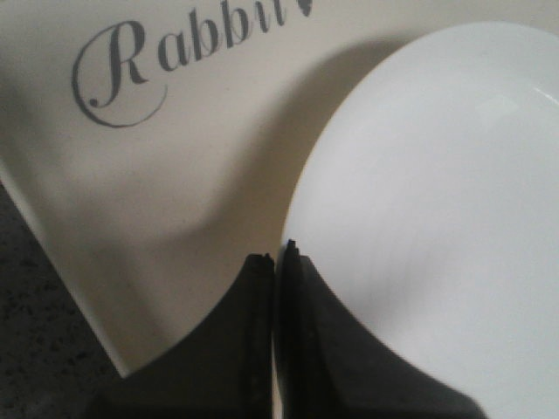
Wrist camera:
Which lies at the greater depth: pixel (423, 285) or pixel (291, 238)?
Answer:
Pixel (423, 285) is further away.
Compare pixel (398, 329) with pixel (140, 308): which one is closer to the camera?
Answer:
Should be pixel (140, 308).
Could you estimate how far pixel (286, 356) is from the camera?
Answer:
That's 10.4 cm.
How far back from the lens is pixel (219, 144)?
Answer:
The depth is 15.4 cm.
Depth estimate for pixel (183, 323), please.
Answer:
I'd estimate 14.3 cm.
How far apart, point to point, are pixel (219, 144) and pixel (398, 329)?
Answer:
Looks like 10.1 cm.
